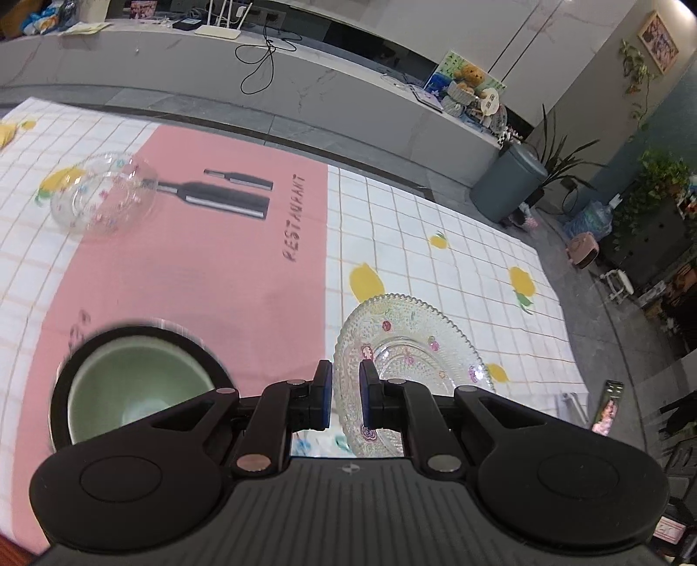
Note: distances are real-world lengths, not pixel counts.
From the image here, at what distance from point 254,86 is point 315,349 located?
130.0 cm

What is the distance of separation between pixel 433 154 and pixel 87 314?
1589 millimetres

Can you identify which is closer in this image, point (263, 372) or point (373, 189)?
point (263, 372)

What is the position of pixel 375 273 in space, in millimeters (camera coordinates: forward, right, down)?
(415, 33, -23)

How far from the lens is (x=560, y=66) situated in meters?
1.182

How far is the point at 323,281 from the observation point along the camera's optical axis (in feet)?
1.222

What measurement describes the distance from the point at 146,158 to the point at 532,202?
6.462ft

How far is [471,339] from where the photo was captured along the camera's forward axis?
0.425 m

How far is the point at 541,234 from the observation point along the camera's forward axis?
1.839 m

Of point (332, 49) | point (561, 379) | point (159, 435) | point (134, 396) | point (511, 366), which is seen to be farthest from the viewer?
point (332, 49)

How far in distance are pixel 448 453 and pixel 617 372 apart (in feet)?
7.042

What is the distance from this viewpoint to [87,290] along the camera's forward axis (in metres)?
0.243

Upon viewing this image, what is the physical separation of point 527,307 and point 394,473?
570 millimetres

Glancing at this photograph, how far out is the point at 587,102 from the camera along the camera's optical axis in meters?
1.312

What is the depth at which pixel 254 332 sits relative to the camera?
11.95 inches

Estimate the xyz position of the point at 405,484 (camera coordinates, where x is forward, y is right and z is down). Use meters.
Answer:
(0.054, 0.011, 0.037)

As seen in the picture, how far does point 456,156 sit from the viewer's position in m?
1.496

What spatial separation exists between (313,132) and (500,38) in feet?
3.585

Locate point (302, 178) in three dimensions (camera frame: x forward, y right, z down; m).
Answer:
(0.462, -0.071, -0.168)

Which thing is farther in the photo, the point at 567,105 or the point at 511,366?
the point at 567,105

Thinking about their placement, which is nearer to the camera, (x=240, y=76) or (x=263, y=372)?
(x=263, y=372)

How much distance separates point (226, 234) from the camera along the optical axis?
35.0cm

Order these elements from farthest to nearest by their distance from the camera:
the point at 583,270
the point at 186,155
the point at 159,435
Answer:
the point at 583,270
the point at 186,155
the point at 159,435
